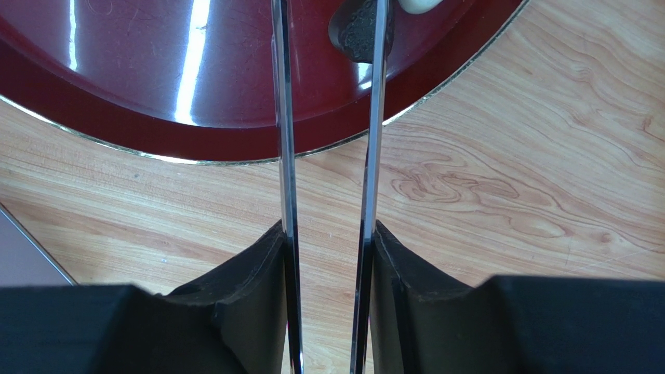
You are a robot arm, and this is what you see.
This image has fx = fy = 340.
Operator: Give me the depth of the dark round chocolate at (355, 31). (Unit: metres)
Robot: The depth is 0.144 m.
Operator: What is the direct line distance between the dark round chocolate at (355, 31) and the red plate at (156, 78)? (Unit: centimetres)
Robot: I get 10.0 cm.
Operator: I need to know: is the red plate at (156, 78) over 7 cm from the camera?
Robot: yes
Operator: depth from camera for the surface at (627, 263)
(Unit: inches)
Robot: 9.6 in.
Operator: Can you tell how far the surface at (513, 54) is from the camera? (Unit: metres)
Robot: Its depth is about 0.169 m.
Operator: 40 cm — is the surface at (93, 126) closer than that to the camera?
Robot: yes
